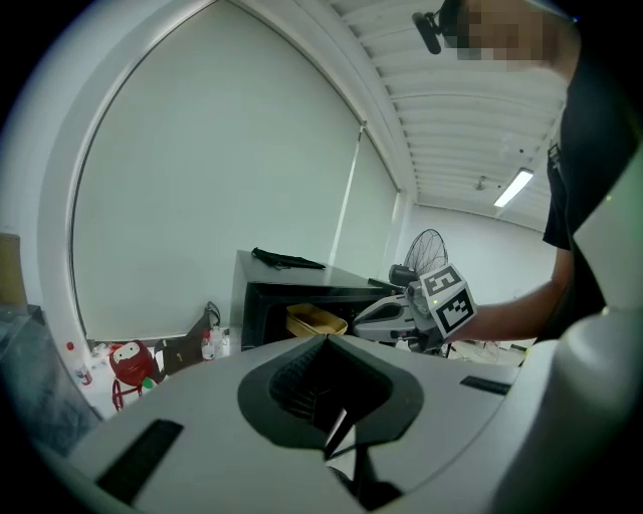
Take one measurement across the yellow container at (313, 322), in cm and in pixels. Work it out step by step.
True span: about 16.2 cm
Opposite edges: (285, 320), (343, 320)
Span in pixels = 343 - 285 = 58 px
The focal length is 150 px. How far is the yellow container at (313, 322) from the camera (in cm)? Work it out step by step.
Distance = focal length * true span / span in pixels = 150 * 16.2 / 58 = 41.9 cm
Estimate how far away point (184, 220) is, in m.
0.557
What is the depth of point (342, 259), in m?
1.699
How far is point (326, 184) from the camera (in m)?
1.252
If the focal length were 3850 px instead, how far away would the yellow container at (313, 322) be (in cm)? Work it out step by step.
Distance = focal length * true span / span in pixels = 3850 * 16.2 / 58 = 1075.3 cm
